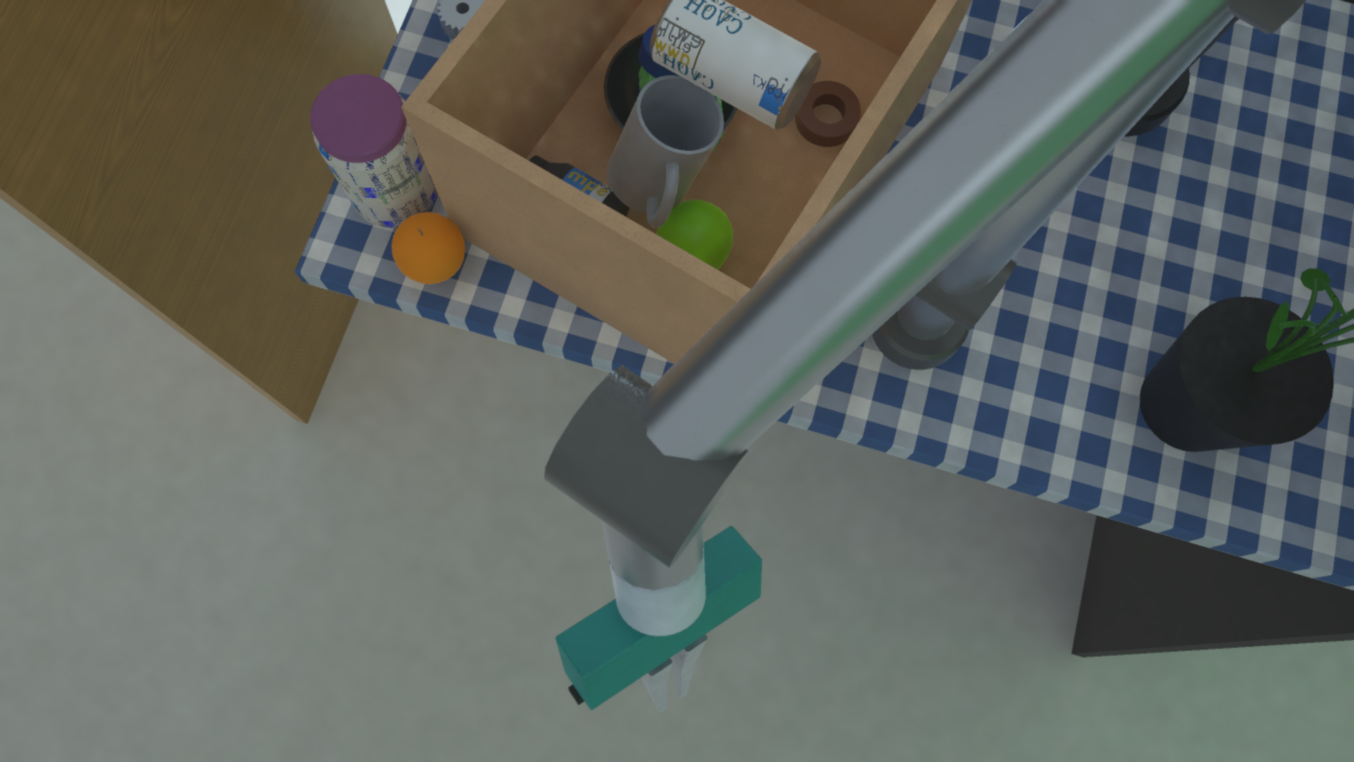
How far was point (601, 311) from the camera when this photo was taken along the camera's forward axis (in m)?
0.919

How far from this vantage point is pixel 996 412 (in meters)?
0.928

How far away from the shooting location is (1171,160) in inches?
39.52

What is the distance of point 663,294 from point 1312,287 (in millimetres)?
476

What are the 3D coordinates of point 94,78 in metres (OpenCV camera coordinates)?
(-0.569, -0.295, 1.016)

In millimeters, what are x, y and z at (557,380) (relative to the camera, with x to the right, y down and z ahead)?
(-208, -1, 1816)

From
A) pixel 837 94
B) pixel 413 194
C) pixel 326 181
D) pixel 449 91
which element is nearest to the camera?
pixel 449 91

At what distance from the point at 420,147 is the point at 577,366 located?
1030mm

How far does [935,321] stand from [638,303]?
0.247 meters

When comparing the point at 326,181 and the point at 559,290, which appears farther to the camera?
the point at 326,181

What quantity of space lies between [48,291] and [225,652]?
726 millimetres

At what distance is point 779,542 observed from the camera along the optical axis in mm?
1747

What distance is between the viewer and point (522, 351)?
6.000ft

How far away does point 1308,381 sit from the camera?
82.6 cm

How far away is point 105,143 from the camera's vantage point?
106.1 cm

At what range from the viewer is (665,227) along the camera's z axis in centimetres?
90.2

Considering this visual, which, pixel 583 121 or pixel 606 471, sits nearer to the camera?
pixel 606 471
